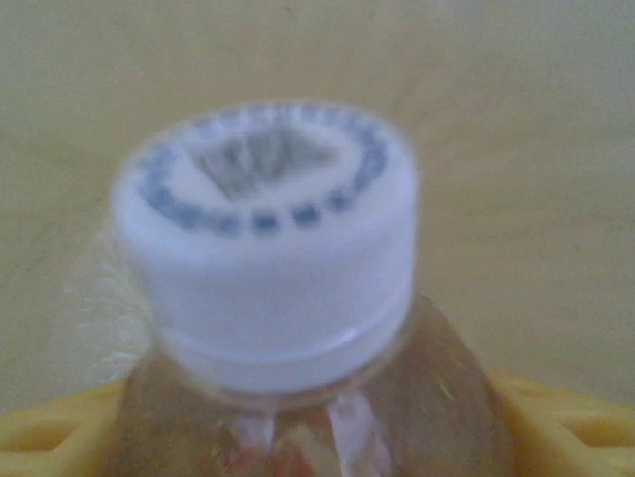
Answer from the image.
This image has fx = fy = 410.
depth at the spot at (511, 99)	25.0 cm
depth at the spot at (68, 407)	7.2 cm
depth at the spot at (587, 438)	7.1 cm
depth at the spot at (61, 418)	6.9 cm
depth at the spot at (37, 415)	6.9 cm
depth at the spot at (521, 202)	23.6 cm
